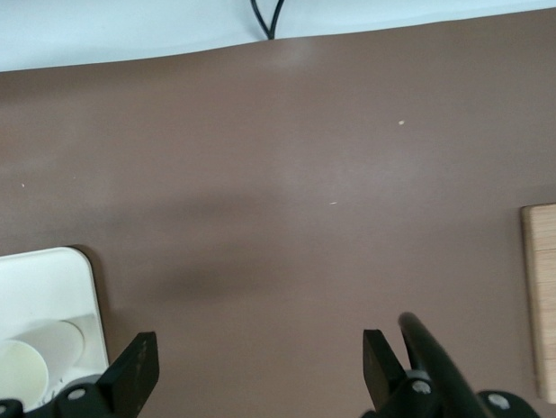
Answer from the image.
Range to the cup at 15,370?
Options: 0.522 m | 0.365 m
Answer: 0.365 m
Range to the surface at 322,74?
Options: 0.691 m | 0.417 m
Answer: 0.417 m
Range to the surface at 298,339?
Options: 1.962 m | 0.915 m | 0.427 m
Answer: 0.427 m
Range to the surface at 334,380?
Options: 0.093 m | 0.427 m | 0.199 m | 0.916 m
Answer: 0.427 m
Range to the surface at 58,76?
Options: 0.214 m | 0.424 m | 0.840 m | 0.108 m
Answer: 0.424 m
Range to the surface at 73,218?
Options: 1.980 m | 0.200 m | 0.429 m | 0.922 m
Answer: 0.429 m
